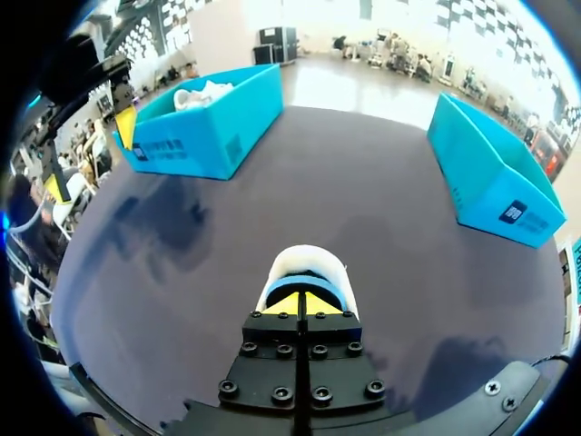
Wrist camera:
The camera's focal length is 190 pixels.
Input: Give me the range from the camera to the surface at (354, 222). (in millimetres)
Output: Around 259 millimetres
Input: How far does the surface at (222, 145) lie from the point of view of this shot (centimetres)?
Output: Around 26.4 centimetres
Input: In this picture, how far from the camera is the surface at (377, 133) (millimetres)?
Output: Around 392 millimetres
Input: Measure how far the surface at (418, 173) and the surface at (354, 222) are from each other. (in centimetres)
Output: Around 19.4 centimetres
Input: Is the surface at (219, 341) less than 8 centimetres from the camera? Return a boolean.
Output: False
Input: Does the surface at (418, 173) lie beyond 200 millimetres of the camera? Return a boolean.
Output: True
